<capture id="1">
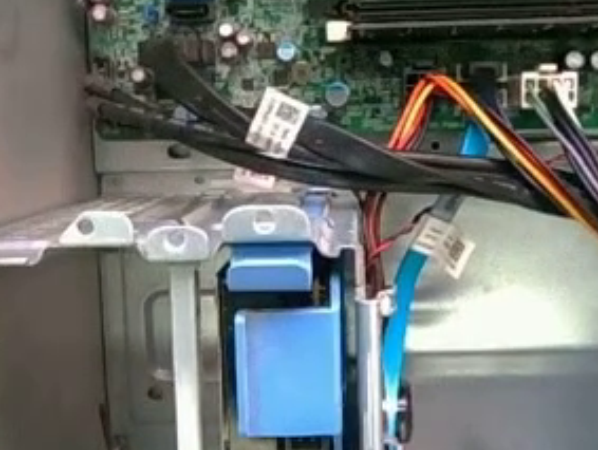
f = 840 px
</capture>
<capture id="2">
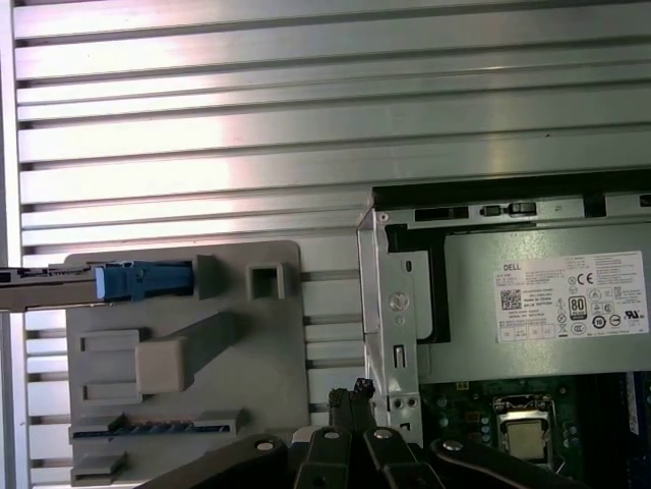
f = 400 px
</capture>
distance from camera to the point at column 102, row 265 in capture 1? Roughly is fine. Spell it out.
Thirty-three centimetres
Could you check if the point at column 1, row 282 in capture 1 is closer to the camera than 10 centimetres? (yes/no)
No
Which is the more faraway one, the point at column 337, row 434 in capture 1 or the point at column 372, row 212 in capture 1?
The point at column 372, row 212 in capture 1
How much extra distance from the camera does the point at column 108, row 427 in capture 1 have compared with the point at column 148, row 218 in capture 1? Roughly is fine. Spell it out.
Fifteen centimetres
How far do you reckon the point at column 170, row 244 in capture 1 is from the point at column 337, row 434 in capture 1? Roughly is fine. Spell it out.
Five centimetres
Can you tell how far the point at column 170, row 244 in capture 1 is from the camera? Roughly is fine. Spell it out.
Seventeen centimetres
